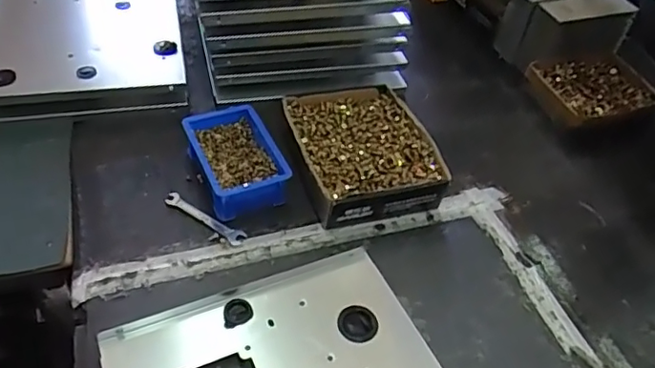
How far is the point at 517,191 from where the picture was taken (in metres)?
0.824

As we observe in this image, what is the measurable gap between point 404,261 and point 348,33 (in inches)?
14.73

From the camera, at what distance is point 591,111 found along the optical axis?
3.002ft

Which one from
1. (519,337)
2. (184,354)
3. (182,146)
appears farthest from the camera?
(182,146)

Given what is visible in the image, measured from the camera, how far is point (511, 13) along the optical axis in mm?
1030

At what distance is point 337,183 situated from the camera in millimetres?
736

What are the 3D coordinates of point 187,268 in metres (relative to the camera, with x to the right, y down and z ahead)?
(-0.161, 0.097, 0.645)

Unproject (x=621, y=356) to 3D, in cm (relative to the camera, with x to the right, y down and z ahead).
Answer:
(32.1, 18.9, 63.5)

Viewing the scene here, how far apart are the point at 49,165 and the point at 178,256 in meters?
0.232

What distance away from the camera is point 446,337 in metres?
0.631

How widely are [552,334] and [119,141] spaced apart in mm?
602

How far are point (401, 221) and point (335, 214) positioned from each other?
103 millimetres

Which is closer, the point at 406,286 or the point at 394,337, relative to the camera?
the point at 394,337

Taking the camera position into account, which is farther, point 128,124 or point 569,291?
point 128,124

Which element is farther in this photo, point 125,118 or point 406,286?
point 125,118

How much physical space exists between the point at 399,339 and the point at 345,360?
0.062 meters

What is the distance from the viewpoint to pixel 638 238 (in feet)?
2.534

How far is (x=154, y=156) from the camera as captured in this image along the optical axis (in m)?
0.769

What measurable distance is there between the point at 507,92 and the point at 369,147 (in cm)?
31.9

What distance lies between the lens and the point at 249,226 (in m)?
0.700

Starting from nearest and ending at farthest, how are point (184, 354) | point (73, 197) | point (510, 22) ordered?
point (184, 354) → point (73, 197) → point (510, 22)

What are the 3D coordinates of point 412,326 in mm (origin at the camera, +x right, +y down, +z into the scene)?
(90, 151, 604)

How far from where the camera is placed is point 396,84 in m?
0.928
